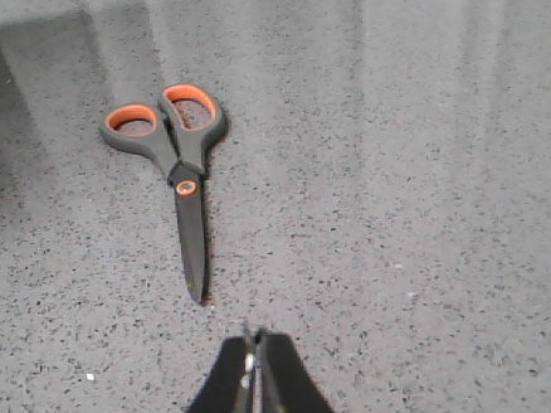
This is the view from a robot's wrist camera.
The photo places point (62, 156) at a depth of 394 millimeters.
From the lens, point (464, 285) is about 279 millimeters away.
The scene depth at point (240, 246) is 312 millimeters.
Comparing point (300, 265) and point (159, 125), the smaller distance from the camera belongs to point (300, 265).
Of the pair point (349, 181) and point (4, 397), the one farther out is point (349, 181).
